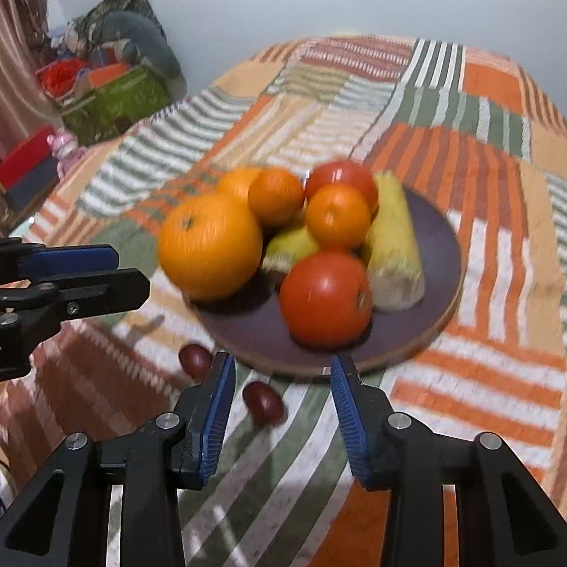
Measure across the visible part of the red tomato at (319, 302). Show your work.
Physical size ≈ 4.6 cm
Edges: (281, 312), (370, 289)
Size in pixels = √((370 − 281)² + (312 − 289)²) = 92 px
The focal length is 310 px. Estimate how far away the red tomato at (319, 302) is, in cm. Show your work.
Distance from the camera = focal length × physical size ÷ size in pixels = 310 × 4.6 ÷ 92 = 15.5 cm
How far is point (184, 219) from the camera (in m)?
0.172
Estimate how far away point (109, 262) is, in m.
0.152
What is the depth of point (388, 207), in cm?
19.2
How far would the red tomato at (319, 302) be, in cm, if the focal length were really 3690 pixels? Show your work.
Distance from the camera = focal length × physical size ÷ size in pixels = 3690 × 4.6 ÷ 92 = 184.5 cm
